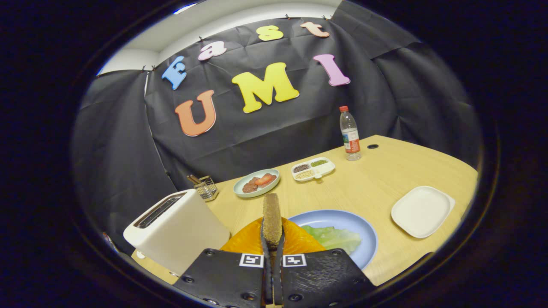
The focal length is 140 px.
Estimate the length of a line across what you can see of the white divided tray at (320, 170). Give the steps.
Real size ≈ 17.4 cm
Opposite edges: (292, 176), (333, 163)
Apparent size = √((333 − 292)² + (176 − 163)²) = 43 px
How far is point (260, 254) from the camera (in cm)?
6.8
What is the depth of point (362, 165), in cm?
43.3
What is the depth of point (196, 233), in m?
0.171
